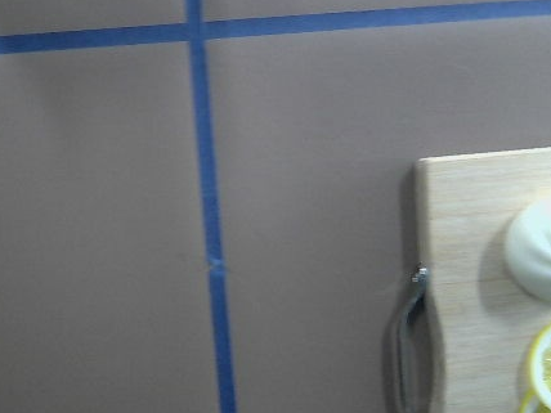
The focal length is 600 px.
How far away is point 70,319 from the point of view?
0.333 meters

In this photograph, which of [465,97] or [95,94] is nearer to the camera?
[95,94]

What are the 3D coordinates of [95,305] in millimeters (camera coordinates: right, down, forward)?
(-102, 56, 334)

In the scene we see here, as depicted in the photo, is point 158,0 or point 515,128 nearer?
point 158,0

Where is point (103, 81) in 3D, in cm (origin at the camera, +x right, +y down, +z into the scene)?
(-9.5, -6.9, 33.0)

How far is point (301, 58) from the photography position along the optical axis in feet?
1.126

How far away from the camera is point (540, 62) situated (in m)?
0.361

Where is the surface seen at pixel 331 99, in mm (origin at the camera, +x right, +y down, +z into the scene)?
(32, -61, 346)

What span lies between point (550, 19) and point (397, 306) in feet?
0.626

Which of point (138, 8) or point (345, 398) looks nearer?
point (138, 8)

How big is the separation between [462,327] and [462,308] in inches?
0.43

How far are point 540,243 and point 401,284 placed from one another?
7.9 cm

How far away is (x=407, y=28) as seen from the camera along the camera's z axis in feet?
1.149

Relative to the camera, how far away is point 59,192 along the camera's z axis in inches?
12.97

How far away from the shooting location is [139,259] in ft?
1.104

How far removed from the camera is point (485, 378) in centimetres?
34.4

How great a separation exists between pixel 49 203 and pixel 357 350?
19.6cm

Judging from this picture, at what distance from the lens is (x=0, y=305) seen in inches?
12.90

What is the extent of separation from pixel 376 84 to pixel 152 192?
0.467ft

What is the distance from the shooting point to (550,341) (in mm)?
345

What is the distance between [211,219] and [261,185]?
35mm
